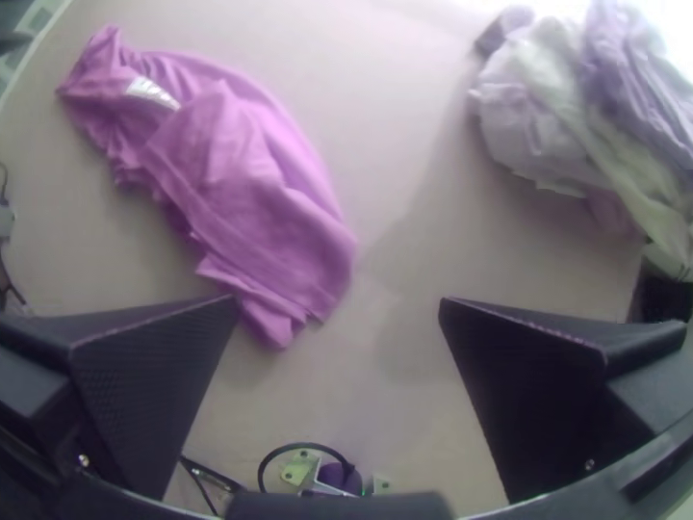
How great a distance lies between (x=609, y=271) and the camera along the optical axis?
31.1cm

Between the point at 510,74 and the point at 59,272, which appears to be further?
the point at 59,272

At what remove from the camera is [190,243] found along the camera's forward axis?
0.334 metres

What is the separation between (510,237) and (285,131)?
0.260m

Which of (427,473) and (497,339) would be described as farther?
(427,473)

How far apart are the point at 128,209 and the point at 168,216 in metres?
0.091

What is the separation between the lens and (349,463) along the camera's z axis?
31.2 centimetres

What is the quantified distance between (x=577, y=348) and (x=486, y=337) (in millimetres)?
34

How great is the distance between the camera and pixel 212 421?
32.4cm

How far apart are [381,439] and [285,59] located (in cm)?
44.8

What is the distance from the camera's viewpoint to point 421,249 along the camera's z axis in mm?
324

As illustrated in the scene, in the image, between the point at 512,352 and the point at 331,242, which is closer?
the point at 512,352

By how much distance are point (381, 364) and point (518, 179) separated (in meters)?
0.245

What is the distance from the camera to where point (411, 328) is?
321mm

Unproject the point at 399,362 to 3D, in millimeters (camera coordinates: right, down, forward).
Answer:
(53, 104, 319)

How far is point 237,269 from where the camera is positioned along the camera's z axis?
0.283 metres

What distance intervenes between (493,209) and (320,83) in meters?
0.238

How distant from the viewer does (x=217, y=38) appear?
0.347m

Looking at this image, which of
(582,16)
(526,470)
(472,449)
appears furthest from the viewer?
(472,449)

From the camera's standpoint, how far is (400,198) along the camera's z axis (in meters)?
0.327

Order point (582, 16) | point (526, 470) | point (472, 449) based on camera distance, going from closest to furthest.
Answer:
point (526, 470) < point (582, 16) < point (472, 449)

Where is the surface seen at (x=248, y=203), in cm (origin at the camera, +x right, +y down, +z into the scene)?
(-8.4, -4.7, 27.3)

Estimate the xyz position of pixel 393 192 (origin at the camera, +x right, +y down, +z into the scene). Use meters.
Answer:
(0.047, -0.068, 0.328)
